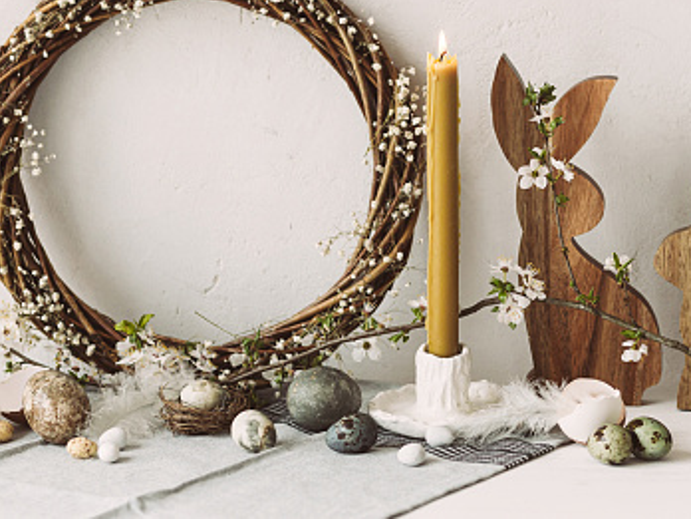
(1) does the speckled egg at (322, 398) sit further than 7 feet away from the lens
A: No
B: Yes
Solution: A
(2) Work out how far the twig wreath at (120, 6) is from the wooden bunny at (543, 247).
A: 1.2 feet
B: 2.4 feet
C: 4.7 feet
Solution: A
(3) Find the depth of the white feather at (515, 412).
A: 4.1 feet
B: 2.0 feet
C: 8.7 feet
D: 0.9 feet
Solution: A
